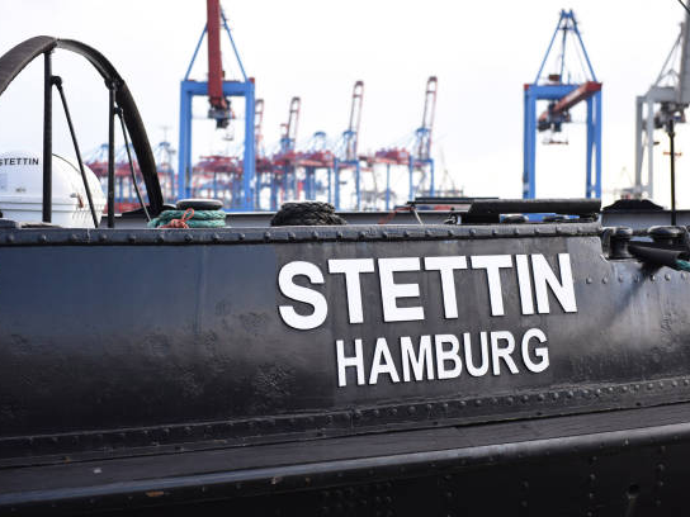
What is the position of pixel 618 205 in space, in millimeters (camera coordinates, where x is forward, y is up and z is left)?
(9272, 652, -3386)

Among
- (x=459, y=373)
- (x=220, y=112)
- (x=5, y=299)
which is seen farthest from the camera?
(x=220, y=112)

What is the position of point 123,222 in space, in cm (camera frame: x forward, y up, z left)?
(804, 39, 237)

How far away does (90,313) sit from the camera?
2.59 m

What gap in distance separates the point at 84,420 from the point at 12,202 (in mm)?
2575

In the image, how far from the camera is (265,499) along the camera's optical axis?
8.53ft

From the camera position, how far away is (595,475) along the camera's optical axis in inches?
118

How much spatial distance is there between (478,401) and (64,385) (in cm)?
157

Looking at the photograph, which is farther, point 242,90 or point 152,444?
point 242,90

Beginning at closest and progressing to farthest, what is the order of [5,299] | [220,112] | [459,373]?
[5,299]
[459,373]
[220,112]

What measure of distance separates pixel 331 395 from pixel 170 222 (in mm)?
1015

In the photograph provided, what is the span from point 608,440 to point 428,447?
2.50ft

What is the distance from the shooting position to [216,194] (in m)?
77.8

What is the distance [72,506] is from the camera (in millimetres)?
2323

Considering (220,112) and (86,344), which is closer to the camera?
(86,344)

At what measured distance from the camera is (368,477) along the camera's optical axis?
2.63 metres

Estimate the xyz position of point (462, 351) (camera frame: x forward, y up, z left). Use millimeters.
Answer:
(3009, -374, -471)

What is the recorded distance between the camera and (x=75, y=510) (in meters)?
2.33

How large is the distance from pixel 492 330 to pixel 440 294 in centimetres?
27

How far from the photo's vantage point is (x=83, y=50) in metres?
3.74

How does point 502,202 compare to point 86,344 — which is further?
point 502,202

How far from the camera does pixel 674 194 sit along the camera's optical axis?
3833mm

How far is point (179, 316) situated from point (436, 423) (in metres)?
1.08
